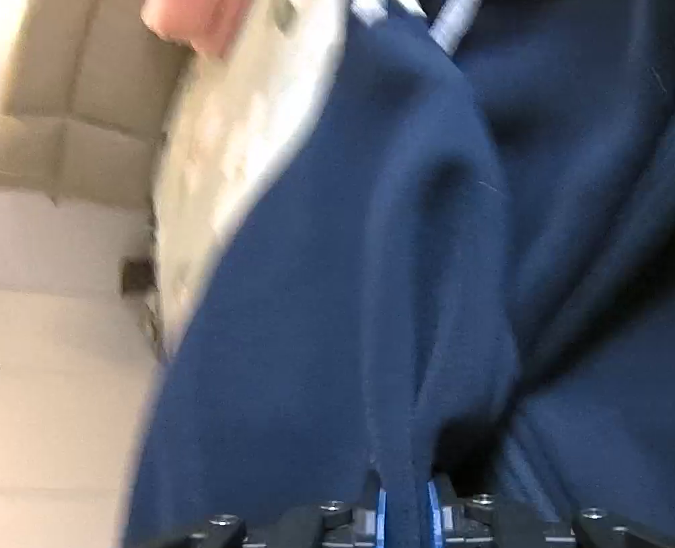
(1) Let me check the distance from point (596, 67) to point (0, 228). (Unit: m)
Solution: ~2.060 m
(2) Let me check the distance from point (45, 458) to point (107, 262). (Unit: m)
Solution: ~0.854 m
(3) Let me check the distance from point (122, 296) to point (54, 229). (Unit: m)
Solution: ~0.421 m
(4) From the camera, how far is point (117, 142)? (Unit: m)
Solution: ~1.442 m
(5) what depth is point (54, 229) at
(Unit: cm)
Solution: ~173.4 cm
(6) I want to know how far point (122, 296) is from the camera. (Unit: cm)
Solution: ~198.2 cm
